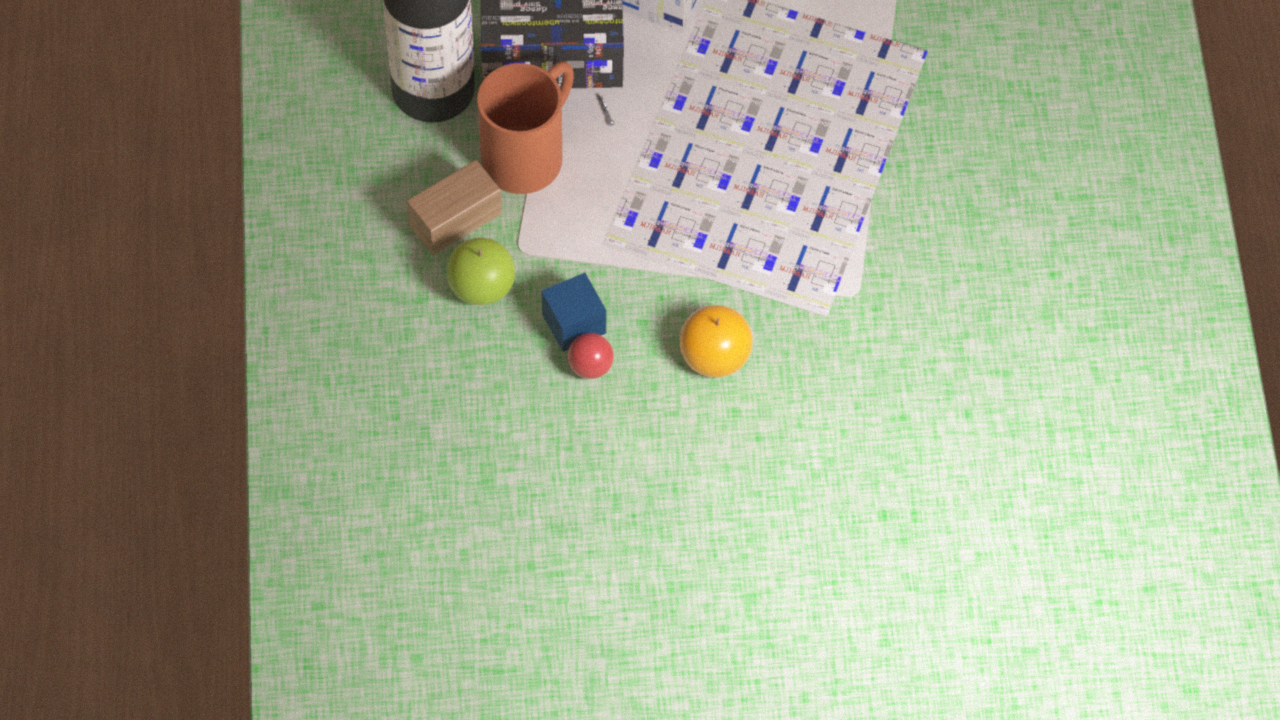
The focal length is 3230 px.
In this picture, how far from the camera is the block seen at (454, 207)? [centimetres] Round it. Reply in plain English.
Its depth is about 283 cm.
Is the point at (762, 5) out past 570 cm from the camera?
no
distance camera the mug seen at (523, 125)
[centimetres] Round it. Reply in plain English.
Looks like 292 cm.
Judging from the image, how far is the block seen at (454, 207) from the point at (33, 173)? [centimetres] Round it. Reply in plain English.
Roughly 101 cm.
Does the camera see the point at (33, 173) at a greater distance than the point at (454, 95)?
yes
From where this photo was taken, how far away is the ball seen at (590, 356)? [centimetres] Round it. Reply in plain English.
277 cm.
